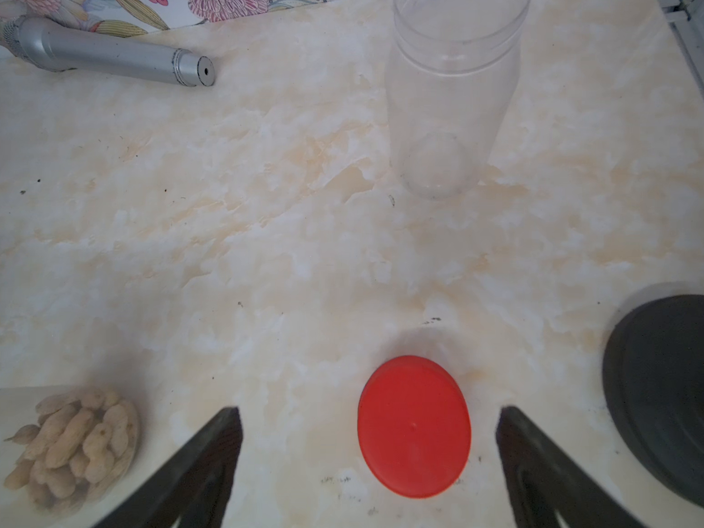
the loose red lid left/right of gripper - right
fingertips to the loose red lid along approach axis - 2 inches
